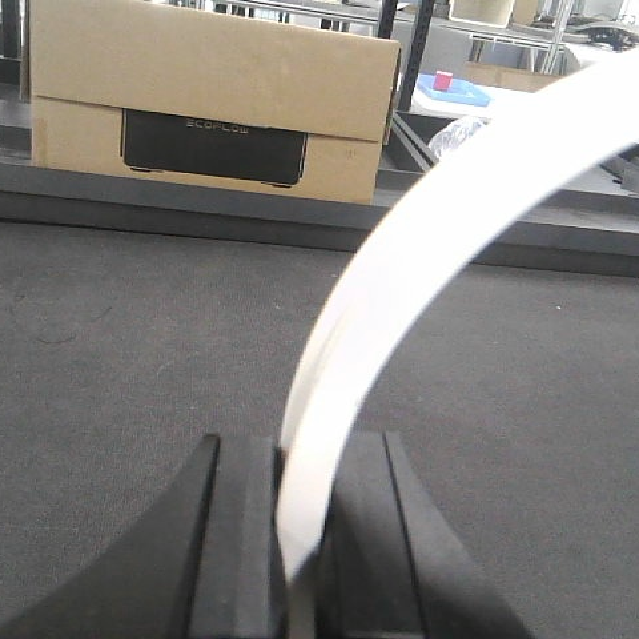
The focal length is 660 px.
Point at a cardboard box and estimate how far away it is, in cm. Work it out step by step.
Pixel: (211, 95)
Edge pixels: (30, 76), (388, 120)
Size in the image = √((388 - 30)² + (120 - 76)²) = 361 px
Physical size ≈ 45.5 cm
Depth = focal length × physical size / size in the image = 660 × 45.5 / 361 = 83.2 cm
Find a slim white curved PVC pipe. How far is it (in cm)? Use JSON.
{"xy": [437, 226], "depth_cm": 8.5}
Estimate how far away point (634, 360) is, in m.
0.808
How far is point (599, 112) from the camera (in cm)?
8.2
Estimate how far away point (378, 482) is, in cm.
9.4
